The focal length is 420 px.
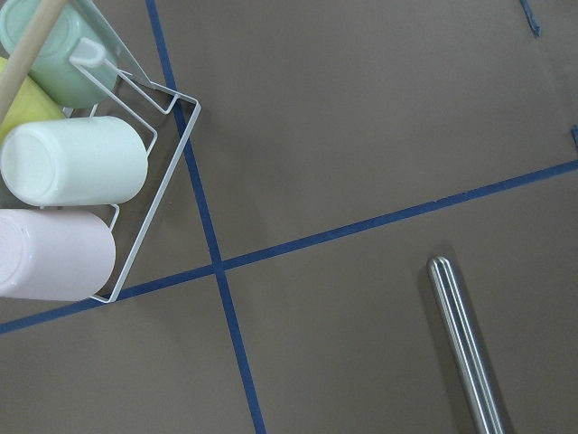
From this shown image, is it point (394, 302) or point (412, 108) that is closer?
point (394, 302)

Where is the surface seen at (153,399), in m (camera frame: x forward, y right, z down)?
(0.415, -0.134, 0.178)

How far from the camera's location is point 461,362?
0.403 metres

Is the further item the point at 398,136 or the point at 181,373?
the point at 398,136

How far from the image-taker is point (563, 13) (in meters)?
0.462

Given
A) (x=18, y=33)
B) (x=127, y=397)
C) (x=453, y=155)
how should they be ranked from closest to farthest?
1. (x=18, y=33)
2. (x=127, y=397)
3. (x=453, y=155)

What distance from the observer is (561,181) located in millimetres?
437

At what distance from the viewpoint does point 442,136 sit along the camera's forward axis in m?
0.446

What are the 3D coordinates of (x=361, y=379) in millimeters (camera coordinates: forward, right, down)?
(414, 71, 157)

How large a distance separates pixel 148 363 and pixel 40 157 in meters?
0.232

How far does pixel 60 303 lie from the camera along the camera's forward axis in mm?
431

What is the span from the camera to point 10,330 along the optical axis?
1.397ft

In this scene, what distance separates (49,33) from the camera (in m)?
0.291

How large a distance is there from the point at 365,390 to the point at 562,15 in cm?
45.7

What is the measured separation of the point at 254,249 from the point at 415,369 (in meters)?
0.200

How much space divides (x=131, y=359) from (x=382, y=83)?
0.388 meters

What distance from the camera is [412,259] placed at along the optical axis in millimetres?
429

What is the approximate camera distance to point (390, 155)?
44.4 centimetres

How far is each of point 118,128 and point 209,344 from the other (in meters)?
0.223

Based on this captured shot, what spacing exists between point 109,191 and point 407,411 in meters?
0.340

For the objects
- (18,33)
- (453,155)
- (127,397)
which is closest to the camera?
(18,33)

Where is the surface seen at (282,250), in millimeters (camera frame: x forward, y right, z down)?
(433, -7, 31)

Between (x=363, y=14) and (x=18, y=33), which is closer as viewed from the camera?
(x=18, y=33)
